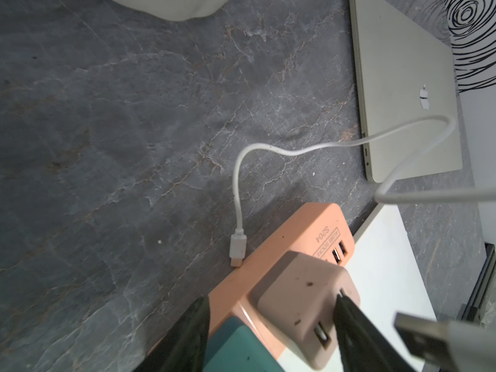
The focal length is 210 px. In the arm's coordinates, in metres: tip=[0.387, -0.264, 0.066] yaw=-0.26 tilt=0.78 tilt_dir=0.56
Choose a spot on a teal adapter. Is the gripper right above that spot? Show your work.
Teal adapter: at (236, 348)
Where the gripper would land: (222, 271)
Error right in the image ≈ -0.013 m, ignoring height (the point only appears right of the landing spot because of the viewpoint)
Error up in the image ≈ -0.019 m
Image right, in the arm's axes = (cos(yaw), sin(yaw)) = (cos(-0.26), sin(-0.26)) = (0.966, -0.257)
Image up, in the arm's axes = (-sin(yaw), cos(yaw)) = (0.257, 0.966)
Move = error right × image right + error up × image up = -0.013 × (0.966, -0.257) + (-0.019) × (0.257, 0.966) = (-0.017, -0.015) m
New position = tip + move = (0.387, -0.264) + (-0.017, -0.015) = (0.370, -0.279) m
Distance to move = √((-0.017)² + (-0.015)²) = 0.023 m
Lined up (within 0.02 m)? 0.023 ≥ 0.02, so no
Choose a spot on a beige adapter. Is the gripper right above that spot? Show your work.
Beige adapter: at (297, 306)
Where the gripper would land: (222, 271)
Error right in the image ≈ 0.012 m
Error up in the image ≈ -0.001 m
Image right, in the arm's axes = (cos(yaw), sin(yaw)) = (cos(-0.26), sin(-0.26)) = (0.966, -0.257)
Image up, in the arm's axes = (-sin(yaw), cos(yaw)) = (0.257, 0.966)
Move = error right × image right + error up × image up = 0.012 × (0.966, -0.257) + (-0.001) × (0.257, 0.966) = (0.011, -0.004) m
New position = tip + move = (0.387, -0.264) + (0.011, -0.004) = (0.398, -0.268) m
Distance to move = √(0.011² + (-0.004)²) = 0.012 m
Lined up (within 0.02 m)? 0.012 < 0.02, so yes
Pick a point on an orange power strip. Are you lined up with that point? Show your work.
Orange power strip: at (310, 225)
Where the gripper would land: (222, 271)
Error right in the image ≈ 0.056 m
Error up in the image ≈ 0.028 m
Image right, in the arm's axes = (cos(yaw), sin(yaw)) = (cos(-0.26), sin(-0.26)) = (0.966, -0.257)
Image up, in the arm's axes = (-sin(yaw), cos(yaw)) = (0.257, 0.966)
Move = error right × image right + error up × image up = 0.056 × (0.966, -0.257) + 0.028 × (0.257, 0.966) = (0.061, 0.013) m
New position = tip + move = (0.387, -0.264) + (0.061, 0.013) = (0.448, -0.251) m
Distance to move = √(0.061² + 0.013²) = 0.062 m
Lined up (within 0.02 m)? 0.062 ≥ 0.02, so no
